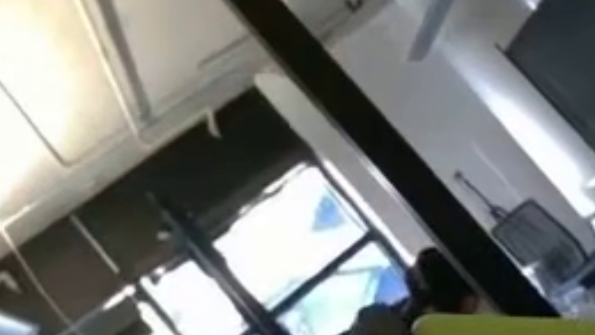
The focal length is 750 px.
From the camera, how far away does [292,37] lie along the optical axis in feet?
2.301

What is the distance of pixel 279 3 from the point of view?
707mm

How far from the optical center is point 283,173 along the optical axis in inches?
192.40

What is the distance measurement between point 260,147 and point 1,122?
1.622 m

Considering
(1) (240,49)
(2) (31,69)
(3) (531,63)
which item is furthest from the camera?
(1) (240,49)

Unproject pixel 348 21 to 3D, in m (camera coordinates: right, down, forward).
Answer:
(0.332, -0.902, 4.721)

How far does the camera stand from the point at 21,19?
3402mm

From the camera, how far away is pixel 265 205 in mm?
4648

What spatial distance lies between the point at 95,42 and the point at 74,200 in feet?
4.466

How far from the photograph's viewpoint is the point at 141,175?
494.4 centimetres

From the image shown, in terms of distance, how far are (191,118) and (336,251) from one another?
1.301 meters

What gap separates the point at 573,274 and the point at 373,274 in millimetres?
1301

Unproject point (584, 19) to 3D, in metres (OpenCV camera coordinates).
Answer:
(1.035, -0.541, 2.588)

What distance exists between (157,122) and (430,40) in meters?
1.804

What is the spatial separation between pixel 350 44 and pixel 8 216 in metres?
2.193

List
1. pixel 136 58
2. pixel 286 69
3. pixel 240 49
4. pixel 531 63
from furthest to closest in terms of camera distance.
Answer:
1. pixel 240 49
2. pixel 136 58
3. pixel 531 63
4. pixel 286 69

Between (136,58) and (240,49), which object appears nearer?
(136,58)

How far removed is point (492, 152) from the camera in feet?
13.659

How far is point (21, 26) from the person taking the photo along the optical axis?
3.439 metres

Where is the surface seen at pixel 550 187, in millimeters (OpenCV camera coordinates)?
(1401, 103, 3971)

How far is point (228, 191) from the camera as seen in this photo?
15.963 ft

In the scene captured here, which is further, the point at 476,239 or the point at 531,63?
the point at 531,63
